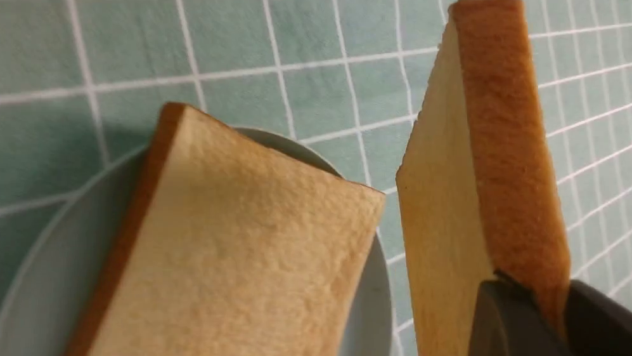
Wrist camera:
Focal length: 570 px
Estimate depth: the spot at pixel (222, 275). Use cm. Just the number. 22.8
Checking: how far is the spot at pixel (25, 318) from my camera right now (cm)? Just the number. 18.9
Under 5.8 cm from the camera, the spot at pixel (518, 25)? No.
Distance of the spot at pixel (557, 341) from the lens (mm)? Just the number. 89
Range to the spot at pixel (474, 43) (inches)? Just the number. 5.2
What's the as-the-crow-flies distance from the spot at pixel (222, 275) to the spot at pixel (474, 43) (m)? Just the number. 0.139
